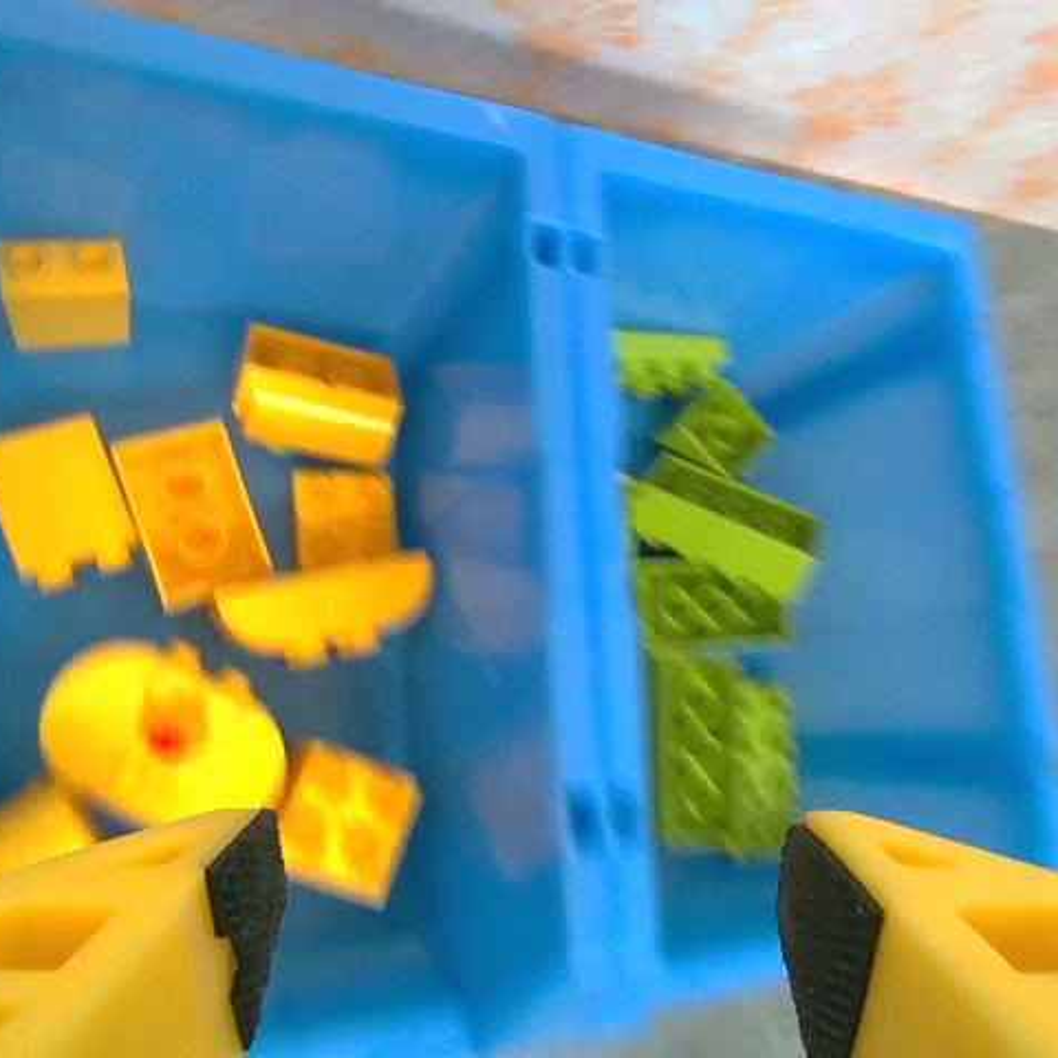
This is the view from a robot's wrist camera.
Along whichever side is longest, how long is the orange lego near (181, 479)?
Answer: 4.7 cm
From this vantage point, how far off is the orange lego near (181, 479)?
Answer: 25.0 cm
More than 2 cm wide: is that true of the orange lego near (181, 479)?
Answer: Yes
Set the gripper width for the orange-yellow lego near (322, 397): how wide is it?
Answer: 4.9 cm
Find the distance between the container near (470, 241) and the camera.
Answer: 24.6 cm
